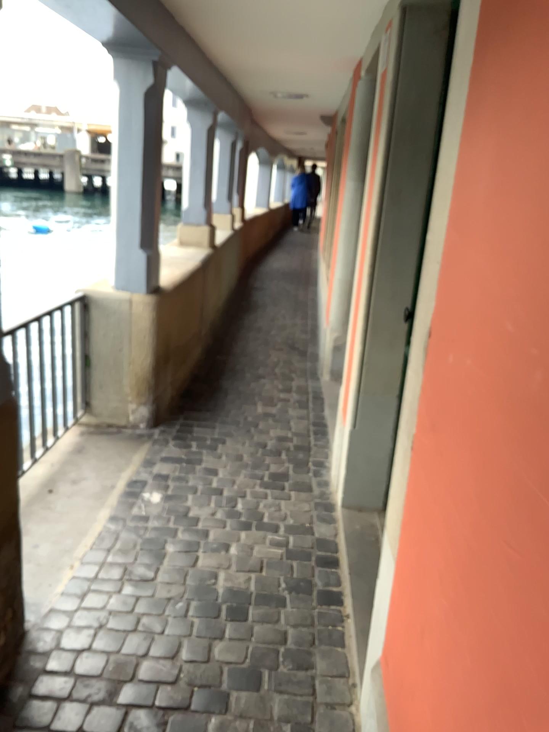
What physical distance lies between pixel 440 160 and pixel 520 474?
1036 millimetres

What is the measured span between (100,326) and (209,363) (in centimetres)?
146

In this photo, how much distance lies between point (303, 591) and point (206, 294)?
9.78 feet

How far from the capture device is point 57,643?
1810mm

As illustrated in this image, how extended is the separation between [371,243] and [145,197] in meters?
1.31

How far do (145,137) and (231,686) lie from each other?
7.85 feet

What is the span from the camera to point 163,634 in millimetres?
1873

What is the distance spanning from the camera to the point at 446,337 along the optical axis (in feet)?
3.48

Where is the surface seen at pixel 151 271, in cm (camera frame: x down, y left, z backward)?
(-45, 64, -322)

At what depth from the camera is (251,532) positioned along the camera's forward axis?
2.45 metres

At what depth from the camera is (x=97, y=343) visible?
3244 mm

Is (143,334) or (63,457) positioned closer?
(63,457)

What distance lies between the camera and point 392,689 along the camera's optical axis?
1.22 m

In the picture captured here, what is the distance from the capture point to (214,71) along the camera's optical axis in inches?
173

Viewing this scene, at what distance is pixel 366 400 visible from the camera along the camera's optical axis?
8.05 ft

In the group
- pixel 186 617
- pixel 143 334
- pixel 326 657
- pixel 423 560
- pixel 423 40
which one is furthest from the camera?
pixel 143 334

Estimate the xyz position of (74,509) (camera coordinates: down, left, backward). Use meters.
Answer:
(0.63, 0.83, -2.55)

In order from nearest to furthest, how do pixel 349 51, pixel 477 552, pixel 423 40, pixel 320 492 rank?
pixel 477 552
pixel 423 40
pixel 320 492
pixel 349 51

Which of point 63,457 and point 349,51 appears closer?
point 63,457

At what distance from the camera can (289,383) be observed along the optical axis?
4191mm

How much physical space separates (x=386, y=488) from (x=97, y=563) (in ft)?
3.72

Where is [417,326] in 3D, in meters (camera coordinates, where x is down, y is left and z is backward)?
(-0.07, -0.32, -1.37)

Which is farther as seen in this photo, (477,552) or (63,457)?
(63,457)
